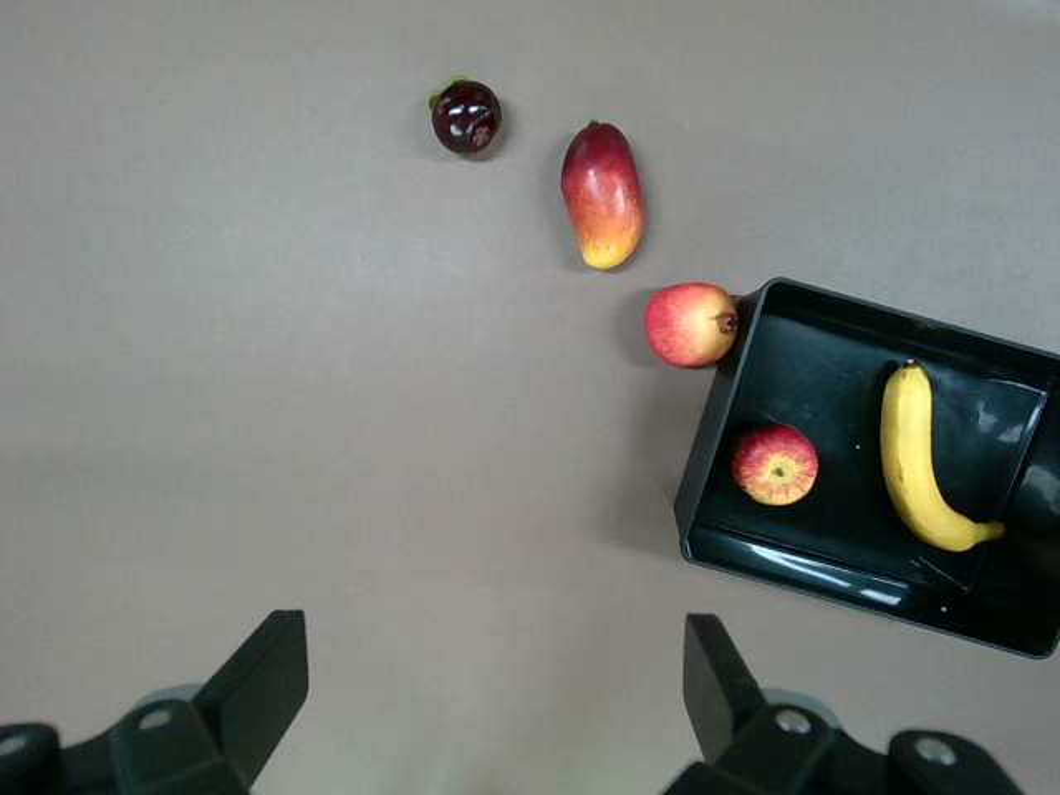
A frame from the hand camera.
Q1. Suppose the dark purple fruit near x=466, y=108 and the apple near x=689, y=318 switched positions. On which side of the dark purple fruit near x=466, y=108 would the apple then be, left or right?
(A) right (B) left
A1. (B)

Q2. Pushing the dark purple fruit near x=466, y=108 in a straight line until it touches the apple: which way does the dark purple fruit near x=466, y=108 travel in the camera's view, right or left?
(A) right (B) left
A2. (A)

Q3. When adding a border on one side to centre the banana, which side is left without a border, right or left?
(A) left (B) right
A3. (A)

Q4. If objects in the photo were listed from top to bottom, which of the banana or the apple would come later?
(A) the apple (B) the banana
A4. (B)

